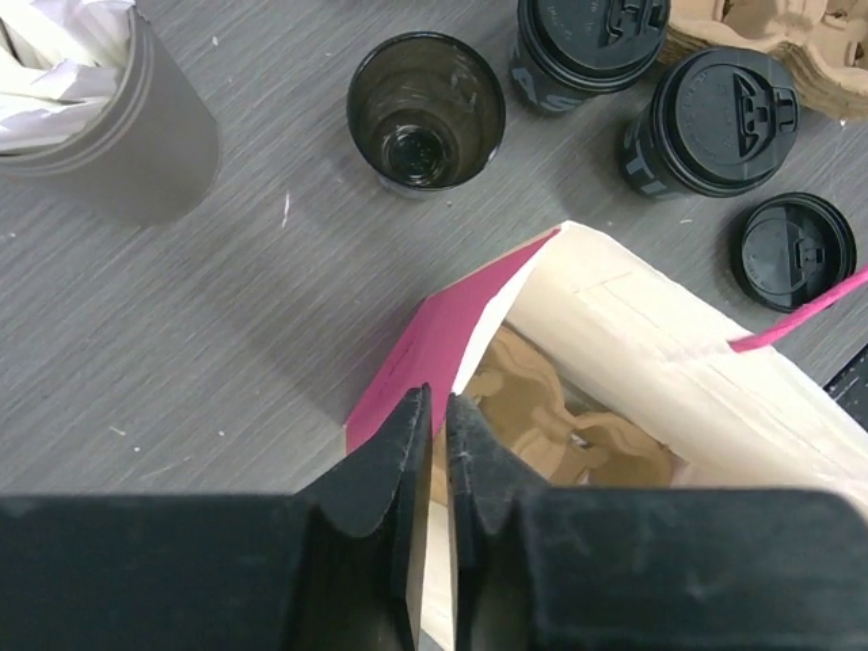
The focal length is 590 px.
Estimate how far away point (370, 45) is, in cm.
41.2
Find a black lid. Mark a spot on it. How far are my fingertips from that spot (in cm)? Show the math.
Where the fingertips would meet: at (436, 399), depth ≈ 14.9 cm
Black lid: at (795, 247), depth ≈ 44.7 cm
Ahead = object depth - fingertip depth = 44.7 - 14.9 = 29.8 cm
Right of the fingertips ≈ 27.1 cm
Down from the fingertips ≈ -8.1 cm
Distance = √(ahead² + right² + down²) = √(29.8² + 27.1² + (-8.1)²) = 41.1 cm
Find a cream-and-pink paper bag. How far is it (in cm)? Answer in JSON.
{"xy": [631, 338], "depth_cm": 21.1}
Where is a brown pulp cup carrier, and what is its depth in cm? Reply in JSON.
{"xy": [859, 48], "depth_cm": 43.1}
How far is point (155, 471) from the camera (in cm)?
39.5
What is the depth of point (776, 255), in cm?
44.5
